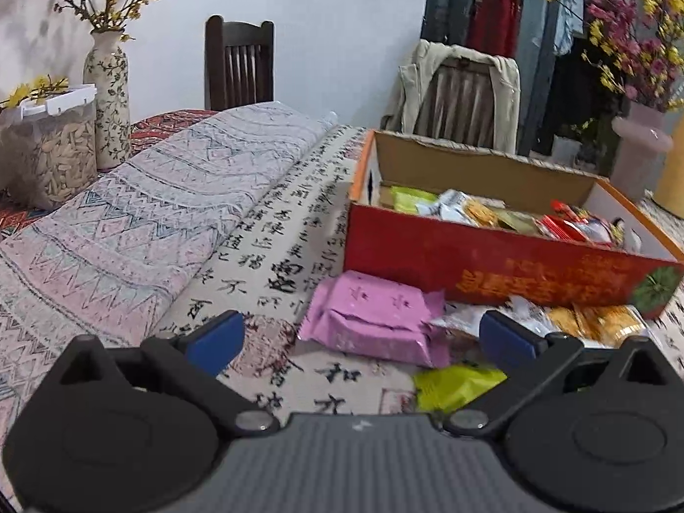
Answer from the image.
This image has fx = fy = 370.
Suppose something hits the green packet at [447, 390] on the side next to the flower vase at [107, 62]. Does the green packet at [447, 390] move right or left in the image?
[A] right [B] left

A

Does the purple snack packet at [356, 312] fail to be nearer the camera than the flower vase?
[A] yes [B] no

B

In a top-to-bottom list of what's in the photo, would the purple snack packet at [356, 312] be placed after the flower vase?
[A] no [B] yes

B

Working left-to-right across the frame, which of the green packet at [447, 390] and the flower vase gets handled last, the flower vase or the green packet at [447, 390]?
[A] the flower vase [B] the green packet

B

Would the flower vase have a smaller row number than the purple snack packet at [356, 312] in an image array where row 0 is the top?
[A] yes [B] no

A

